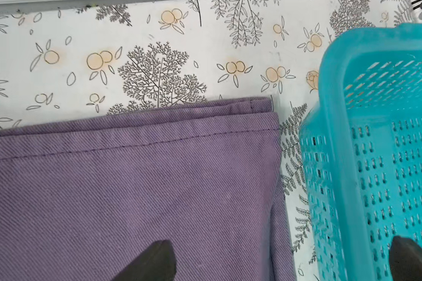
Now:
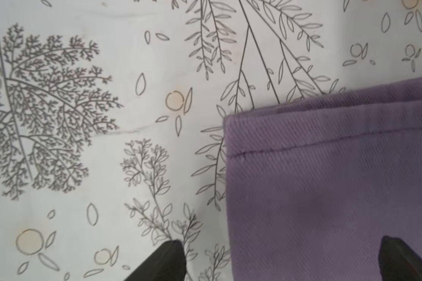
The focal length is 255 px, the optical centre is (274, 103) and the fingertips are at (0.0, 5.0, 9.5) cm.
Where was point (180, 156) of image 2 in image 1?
out of view
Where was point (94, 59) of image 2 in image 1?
out of view
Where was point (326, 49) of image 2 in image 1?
[10, 98]
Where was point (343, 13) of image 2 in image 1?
[30, 72]
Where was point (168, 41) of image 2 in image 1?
out of view
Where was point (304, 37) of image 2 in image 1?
out of view
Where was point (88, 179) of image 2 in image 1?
out of view
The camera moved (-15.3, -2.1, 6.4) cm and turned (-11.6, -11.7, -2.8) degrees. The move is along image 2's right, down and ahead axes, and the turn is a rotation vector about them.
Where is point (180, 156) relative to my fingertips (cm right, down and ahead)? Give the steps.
Same point in image 1: out of view, so can't triangulate
Depth by eye: about 10.9 cm
Right of the camera: about -4.0 cm
Down from the camera: about 2.1 cm
Offset = (right, down, depth) - fingertips = (-4.0, 2.1, 10.9) - (0.0, 5.0, 9.5) = (-4.0, -2.9, 1.4) cm
Is that point where the fingertips would close? no
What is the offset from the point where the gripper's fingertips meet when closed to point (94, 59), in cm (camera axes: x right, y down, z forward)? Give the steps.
Same point in image 1: out of view, so can't triangulate
Depth by eye: about 10.3 cm
Right of the camera = (x - centre x) * depth / focal length = (94 - 274) * 10.3 / 255 = -7.3 cm
Down from the camera = (y - centre y) * depth / focal length = (59 - 103) * 10.3 / 255 = -1.8 cm
Offset = (right, down, depth) - fingertips = (-7.3, -1.8, 10.3) - (0.0, 5.0, 9.5) = (-7.3, -6.8, 0.8) cm
Is that point where the fingertips would close? no
